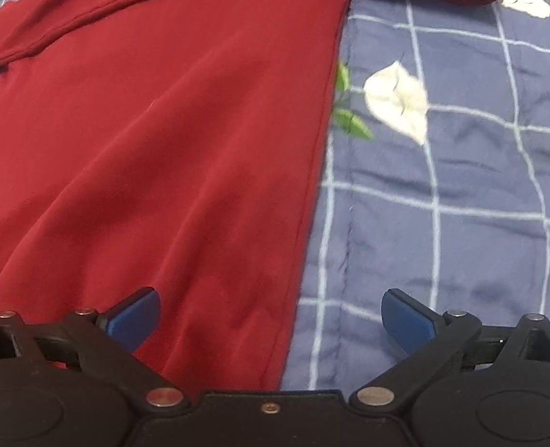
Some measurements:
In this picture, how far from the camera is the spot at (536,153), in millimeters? 180 mm
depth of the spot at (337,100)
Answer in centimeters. 21.7 cm
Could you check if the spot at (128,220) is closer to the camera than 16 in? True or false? true
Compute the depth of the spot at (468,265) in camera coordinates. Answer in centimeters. 17.7 cm
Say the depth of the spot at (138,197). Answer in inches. 8.4 in
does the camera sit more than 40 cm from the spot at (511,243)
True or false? false
